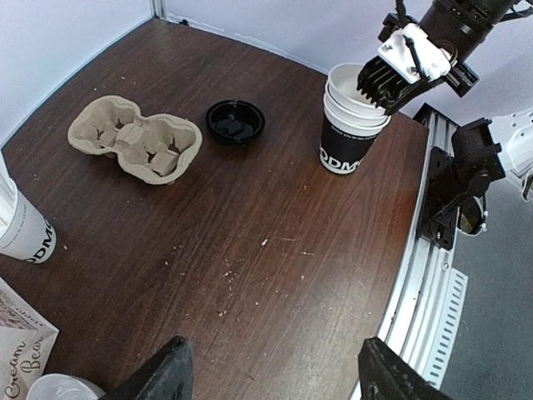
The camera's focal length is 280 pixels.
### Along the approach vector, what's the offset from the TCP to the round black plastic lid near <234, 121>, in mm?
373

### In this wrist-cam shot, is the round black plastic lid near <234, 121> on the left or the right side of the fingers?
left

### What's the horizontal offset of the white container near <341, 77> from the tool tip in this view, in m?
right by 0.081

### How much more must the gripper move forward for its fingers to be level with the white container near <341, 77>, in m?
0.298

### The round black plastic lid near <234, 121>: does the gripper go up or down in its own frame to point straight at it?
up

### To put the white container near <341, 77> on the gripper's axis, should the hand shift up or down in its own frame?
up

